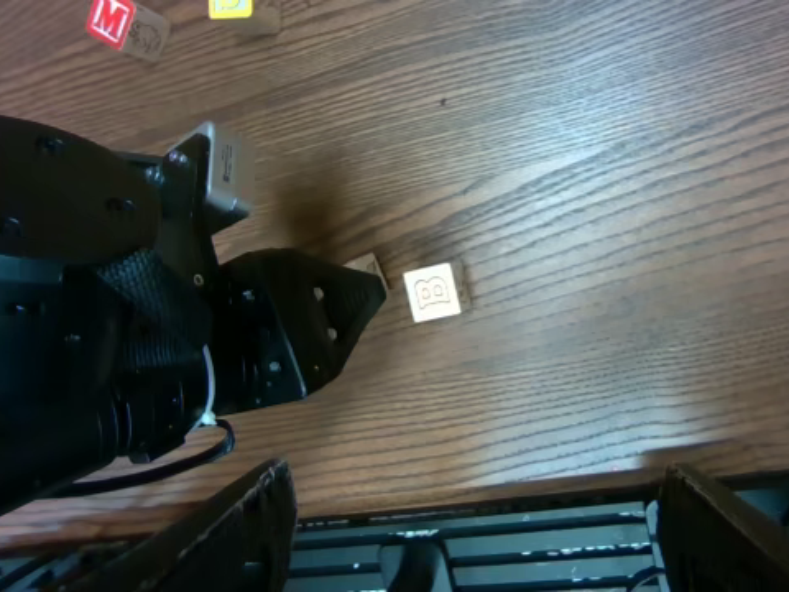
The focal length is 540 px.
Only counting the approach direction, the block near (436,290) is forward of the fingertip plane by 21.2 cm.
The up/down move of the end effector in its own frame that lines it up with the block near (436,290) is 5.6 cm down.
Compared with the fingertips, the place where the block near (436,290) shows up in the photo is higher.
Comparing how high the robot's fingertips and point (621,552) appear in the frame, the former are higher.
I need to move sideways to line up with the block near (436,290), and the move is 2.3 cm to the left.
